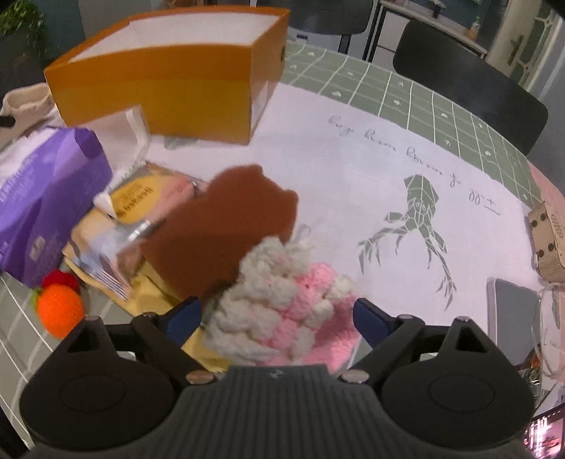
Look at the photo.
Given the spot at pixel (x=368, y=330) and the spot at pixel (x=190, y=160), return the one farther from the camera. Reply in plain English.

Probably the spot at pixel (x=190, y=160).

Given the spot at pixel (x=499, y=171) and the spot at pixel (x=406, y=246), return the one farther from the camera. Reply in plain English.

Probably the spot at pixel (x=499, y=171).

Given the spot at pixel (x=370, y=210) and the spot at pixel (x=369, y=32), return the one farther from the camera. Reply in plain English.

Probably the spot at pixel (x=369, y=32).

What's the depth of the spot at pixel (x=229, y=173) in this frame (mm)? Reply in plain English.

The depth is 208 mm.

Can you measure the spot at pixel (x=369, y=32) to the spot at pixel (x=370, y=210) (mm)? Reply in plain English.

1821 mm or so.

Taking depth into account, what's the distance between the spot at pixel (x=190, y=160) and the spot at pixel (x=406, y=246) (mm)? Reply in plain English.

Roughly 233 mm.

